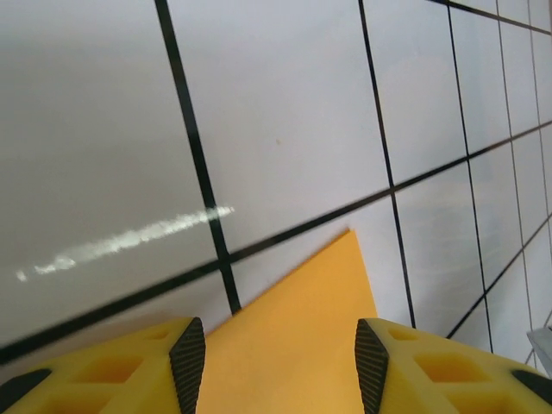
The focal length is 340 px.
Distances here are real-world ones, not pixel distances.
| pixel (x=347, y=302) → pixel (x=254, y=106) length | 87 millimetres |
| lens-to-pixel (x=254, y=106) distance | 115 millimetres |
| pixel (x=282, y=162) camera distance | 122 millimetres |
| distance from camera to pixel (x=244, y=354) | 109 millimetres |
